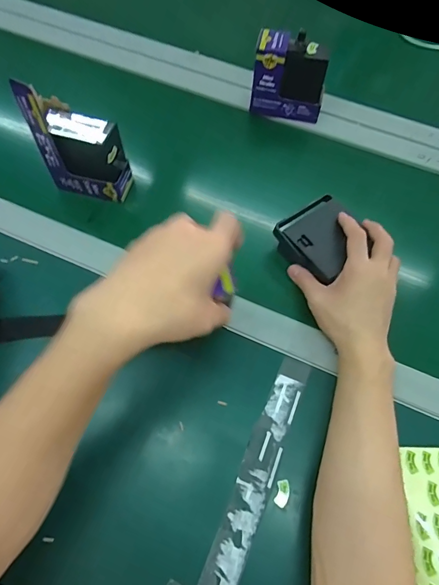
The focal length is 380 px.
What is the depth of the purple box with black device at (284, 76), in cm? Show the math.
Edges: (301, 29), (287, 120)
Actual span ≈ 13.0 cm
Span in the image = √((301 − 287)² + (120 − 29)²) = 92 px
Distance from the camera = focal length × actual span / span in the image = 380 × 13.0 / 92 = 53.7 cm
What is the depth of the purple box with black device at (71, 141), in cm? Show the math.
Edges: (10, 79), (123, 201)
Actual span ≈ 20.0 cm
Span in the image = √((123 − 10)² + (201 − 79)²) = 166 px
Distance from the camera = focal length × actual span / span in the image = 380 × 20.0 / 166 = 45.8 cm
